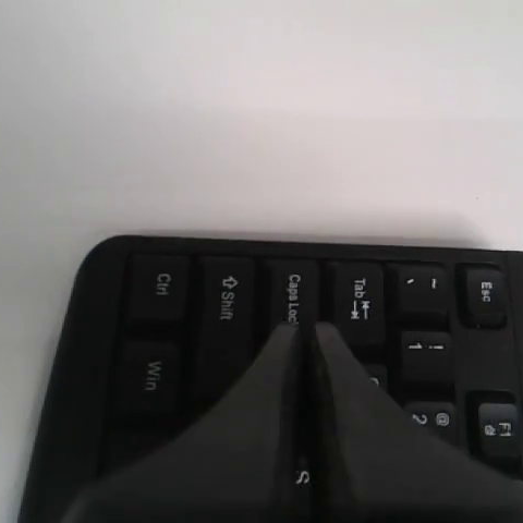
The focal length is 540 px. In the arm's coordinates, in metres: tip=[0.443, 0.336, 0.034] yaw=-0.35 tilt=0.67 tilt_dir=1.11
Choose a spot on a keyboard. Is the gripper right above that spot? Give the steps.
Keyboard: pixel (171, 316)
Spot straight below the gripper: (284, 395)
Gap right in the picture ≈ -0.034 m
Gap up in the picture ≈ 0.020 m
Picture right, in the arm's axes = (cos(yaw), sin(yaw)) = (cos(-0.35), sin(-0.35)) = (0.939, -0.343)
Picture up, in the arm's axes = (-sin(yaw), cos(yaw)) = (0.343, 0.939)
Move = gap right * picture right + gap up * picture up = -0.034 * (0.939, -0.343) + 0.020 * (0.343, 0.939) = (-0.025, 0.030) m
Target = tip + move = (0.443, 0.336) + (-0.025, 0.030) = (0.418, 0.366) m
Length of the move = sqrt((-0.025)^2 + 0.030^2) = 0.039 m
Lined up (within 0.02 m)? 0.039 >= 0.02, so no
